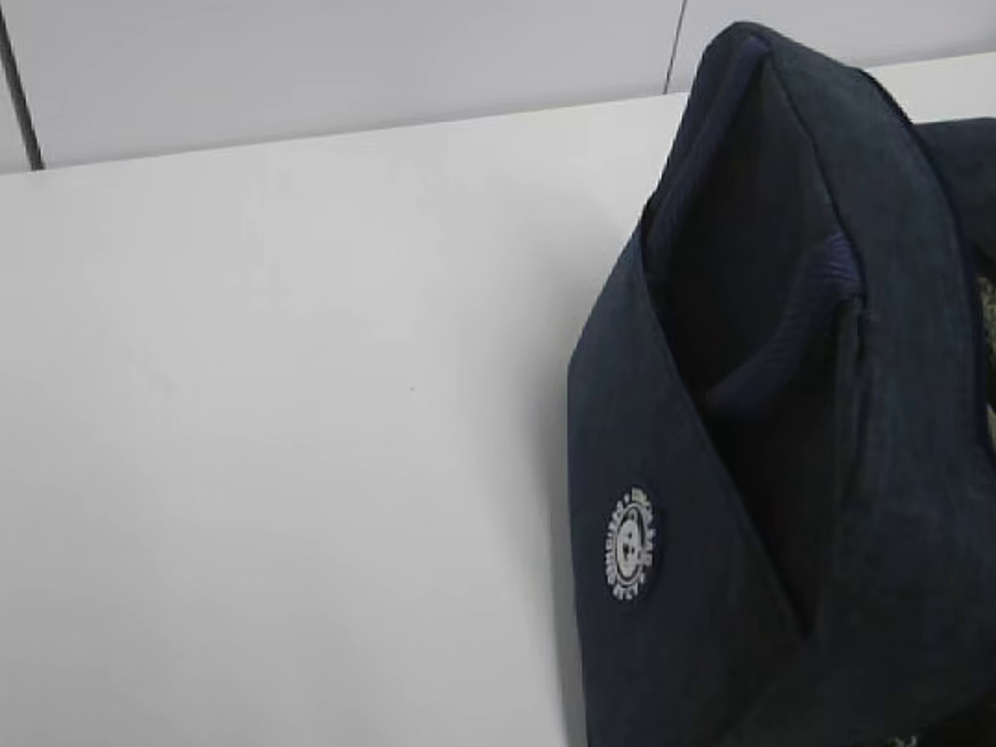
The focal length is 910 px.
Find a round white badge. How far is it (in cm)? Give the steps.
Position in the image: (631, 546)
Opposite edges: (630, 490), (630, 600)
Apparent size = 600 - 490 = 110 px
Physical size ≈ 3.3 cm
Depth = focal length · physical size / apparent size = 910 · 3.3 / 110 = 27.3 cm
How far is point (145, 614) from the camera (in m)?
0.312
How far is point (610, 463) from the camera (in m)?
0.310
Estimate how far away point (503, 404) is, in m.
0.402
